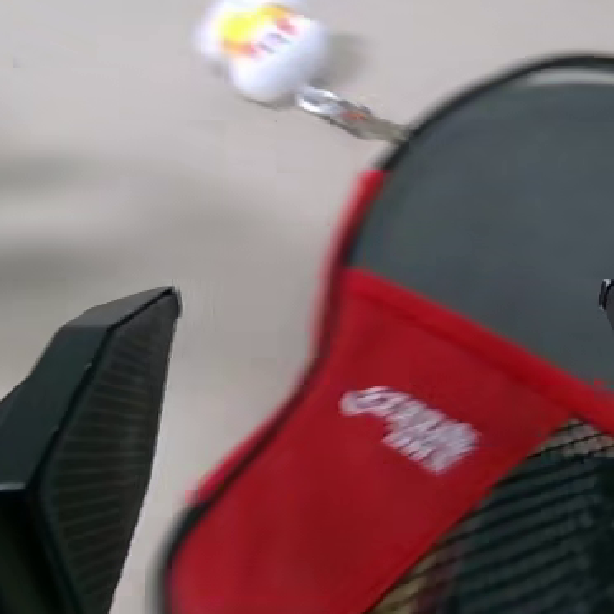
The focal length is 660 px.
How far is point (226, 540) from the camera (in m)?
0.172
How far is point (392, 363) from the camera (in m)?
0.198
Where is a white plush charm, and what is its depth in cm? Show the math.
Location: (258, 37)
Opposite edges: (228, 76), (303, 2)
Apparent size = √((303 - 228)² + (76 - 2)²) = 105 px
Actual size ≈ 5.4 cm
Distance = focal length × actual size / apparent size = 660 × 5.4 / 105 = 33.9 cm
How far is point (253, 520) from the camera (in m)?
0.174
